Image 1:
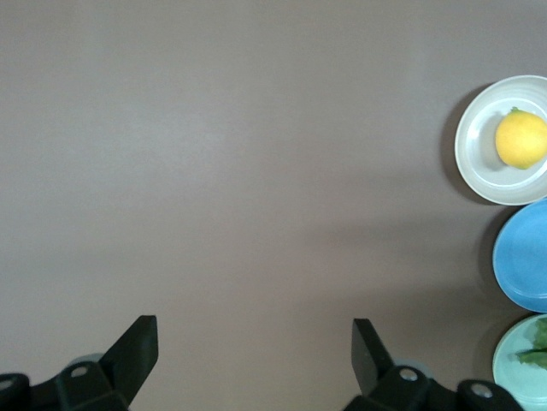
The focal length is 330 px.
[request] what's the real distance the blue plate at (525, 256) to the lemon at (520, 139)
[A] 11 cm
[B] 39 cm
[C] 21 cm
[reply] [C]
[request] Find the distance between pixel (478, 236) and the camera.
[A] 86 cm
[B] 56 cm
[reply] [B]
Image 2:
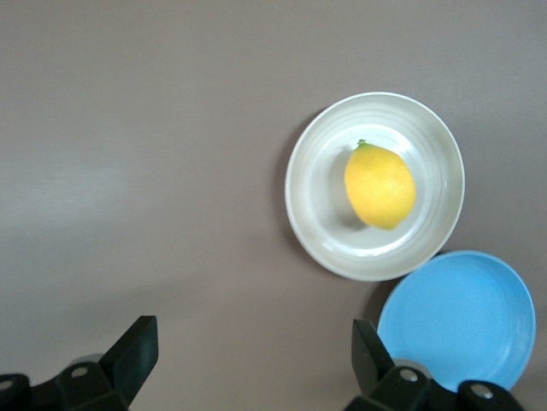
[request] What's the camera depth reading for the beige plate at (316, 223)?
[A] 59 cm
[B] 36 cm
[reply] [B]
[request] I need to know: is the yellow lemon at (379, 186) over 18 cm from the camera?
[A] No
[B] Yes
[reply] [B]
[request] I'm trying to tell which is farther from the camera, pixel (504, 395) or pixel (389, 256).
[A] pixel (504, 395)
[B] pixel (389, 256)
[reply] [B]
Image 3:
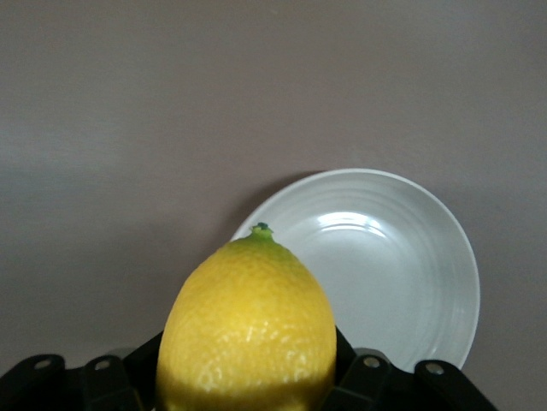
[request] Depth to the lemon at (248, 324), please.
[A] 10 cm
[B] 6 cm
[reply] [A]
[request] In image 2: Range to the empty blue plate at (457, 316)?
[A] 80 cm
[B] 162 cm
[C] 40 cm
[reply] [C]
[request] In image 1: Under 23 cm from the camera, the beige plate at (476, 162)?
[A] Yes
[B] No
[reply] [B]
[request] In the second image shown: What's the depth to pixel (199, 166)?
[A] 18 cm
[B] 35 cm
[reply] [B]
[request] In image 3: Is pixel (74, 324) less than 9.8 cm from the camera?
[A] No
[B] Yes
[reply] [A]
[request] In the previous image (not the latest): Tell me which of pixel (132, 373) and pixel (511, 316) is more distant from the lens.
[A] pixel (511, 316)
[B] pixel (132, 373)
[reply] [A]
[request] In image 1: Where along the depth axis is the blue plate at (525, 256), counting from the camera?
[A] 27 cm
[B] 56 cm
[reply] [B]
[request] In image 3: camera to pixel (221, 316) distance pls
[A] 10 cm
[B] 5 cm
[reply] [A]
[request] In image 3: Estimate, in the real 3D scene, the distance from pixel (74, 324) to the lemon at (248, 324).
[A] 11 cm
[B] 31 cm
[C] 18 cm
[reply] [C]
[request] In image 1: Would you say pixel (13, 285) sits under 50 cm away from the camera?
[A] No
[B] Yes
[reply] [A]
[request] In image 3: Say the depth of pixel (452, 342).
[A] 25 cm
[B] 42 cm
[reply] [A]
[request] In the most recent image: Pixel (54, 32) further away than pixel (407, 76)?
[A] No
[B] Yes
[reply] [A]
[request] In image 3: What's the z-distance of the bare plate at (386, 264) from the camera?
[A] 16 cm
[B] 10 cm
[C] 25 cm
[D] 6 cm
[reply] [C]
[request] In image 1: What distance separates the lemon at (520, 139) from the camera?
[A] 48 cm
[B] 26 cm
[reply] [A]
